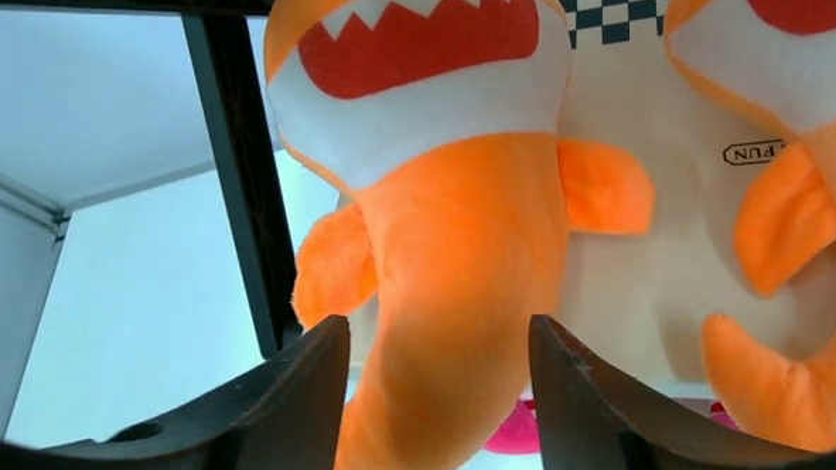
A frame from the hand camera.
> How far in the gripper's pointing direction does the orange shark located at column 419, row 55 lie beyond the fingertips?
around 2.9 inches
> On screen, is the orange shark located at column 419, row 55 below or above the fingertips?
above
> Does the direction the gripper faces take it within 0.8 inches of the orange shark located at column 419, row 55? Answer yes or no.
no
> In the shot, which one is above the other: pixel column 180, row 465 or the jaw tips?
the jaw tips
